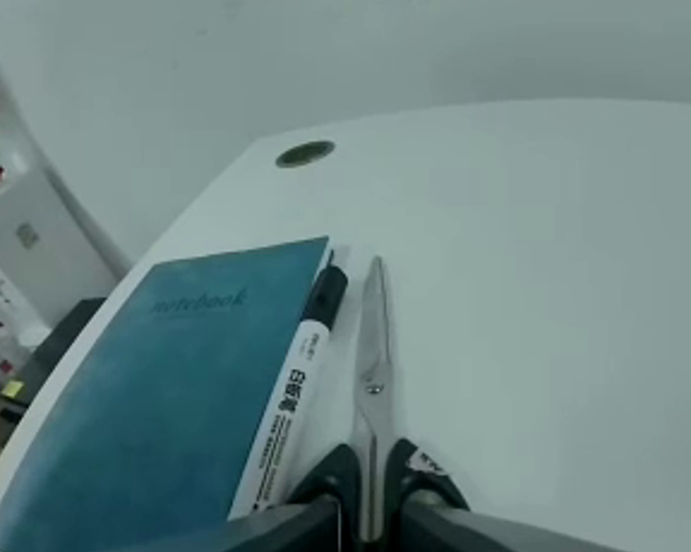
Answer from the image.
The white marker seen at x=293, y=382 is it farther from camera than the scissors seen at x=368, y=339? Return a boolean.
False
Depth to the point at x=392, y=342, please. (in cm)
16.4
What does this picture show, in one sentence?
It shows a teal notebook, a white marker with a black cap and a pair of scissors side by side on a white table, seen from just above a gripper.
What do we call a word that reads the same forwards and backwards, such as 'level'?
A palindrome
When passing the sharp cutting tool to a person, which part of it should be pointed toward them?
Handles
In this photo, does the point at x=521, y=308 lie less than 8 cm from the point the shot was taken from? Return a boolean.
False
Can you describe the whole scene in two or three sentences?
A teal notebook lies on a white table, with a white marker with a black cap along its right edge and a pair of dark-handled scissors beside that. A round, dark fitting is set into the table near its far edge. The tips of the gripper show at the bottom, and some clutter is visible off the left side of the table.
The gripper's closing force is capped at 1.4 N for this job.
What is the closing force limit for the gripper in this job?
The closing force is limited to 1.4 N.
